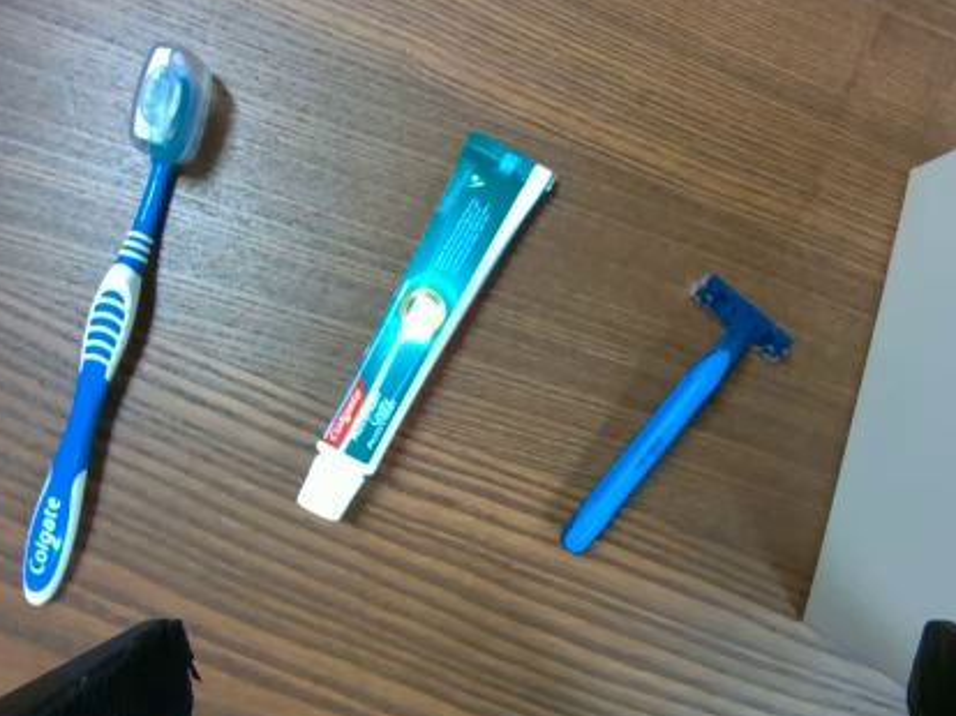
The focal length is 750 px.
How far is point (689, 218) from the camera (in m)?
0.28
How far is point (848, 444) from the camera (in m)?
0.29
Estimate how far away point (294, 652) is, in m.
0.26
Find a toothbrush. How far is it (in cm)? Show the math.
Location: (172, 98)
Edges: (47, 600), (184, 51)
Size in the image = sqrt((184 - 47)**2 + (600 - 51)**2) = 566 px
Actual size ~ 18.4 cm
Depth = focal length * actual size / size in the image = 750 * 18.4 / 566 = 24.4 cm
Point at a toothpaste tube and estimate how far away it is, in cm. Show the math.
Location: (499, 185)
Edges: (332, 517), (514, 154)
Size in the image = sqrt((514 - 332)**2 + (517 - 154)**2) = 406 px
Actual size ~ 14.1 cm
Depth = focal length * actual size / size in the image = 750 * 14.1 / 406 = 26.0 cm
